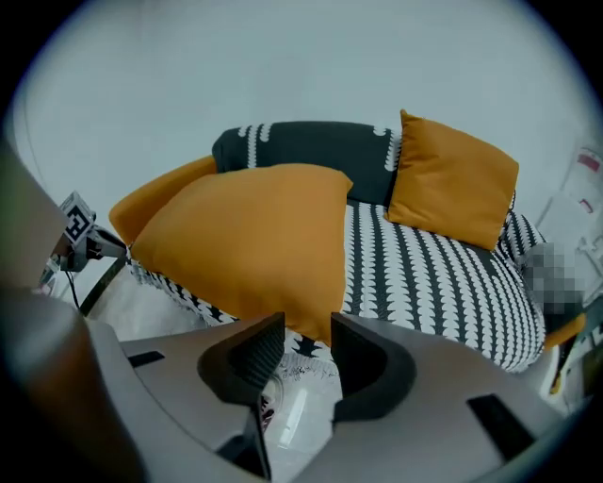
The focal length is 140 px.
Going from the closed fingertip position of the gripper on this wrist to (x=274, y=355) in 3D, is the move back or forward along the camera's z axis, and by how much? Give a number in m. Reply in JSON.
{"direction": "back", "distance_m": 0.023}

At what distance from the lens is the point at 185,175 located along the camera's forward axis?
0.46 m

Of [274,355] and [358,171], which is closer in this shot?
[274,355]

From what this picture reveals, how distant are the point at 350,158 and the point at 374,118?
0.635ft

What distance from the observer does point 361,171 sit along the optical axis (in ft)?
1.53

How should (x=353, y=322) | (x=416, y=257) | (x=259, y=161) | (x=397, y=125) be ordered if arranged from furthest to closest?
1. (x=259, y=161)
2. (x=397, y=125)
3. (x=416, y=257)
4. (x=353, y=322)

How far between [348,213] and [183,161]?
1.20m

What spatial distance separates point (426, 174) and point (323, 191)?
1.002 ft

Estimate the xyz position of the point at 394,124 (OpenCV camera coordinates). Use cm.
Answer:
(33.0, -44.1, 38.5)

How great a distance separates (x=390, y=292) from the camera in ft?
0.74

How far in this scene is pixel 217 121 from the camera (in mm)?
549

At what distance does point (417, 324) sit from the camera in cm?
17.8

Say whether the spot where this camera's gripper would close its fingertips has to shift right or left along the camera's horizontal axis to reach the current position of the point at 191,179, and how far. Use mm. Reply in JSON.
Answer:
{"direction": "left", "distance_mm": 491}

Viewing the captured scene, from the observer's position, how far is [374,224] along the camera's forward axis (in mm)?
397

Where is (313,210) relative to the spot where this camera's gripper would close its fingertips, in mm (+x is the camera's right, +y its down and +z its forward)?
(19, -102, 109)

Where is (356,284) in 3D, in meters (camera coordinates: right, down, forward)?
(0.094, 0.077, 0.248)

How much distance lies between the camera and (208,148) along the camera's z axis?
0.66 meters

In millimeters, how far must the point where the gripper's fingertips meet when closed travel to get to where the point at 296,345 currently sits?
141

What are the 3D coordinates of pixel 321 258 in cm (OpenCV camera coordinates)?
(2.0, 2.0, 17.2)

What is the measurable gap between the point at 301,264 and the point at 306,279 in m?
0.02

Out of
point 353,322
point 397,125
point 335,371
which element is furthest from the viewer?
point 397,125

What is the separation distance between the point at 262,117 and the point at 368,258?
0.72 m

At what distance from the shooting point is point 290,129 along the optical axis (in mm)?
475

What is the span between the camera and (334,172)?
11.85 inches

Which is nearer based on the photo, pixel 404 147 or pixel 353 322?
pixel 353 322

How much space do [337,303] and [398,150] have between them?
541 millimetres

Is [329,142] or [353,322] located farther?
[329,142]
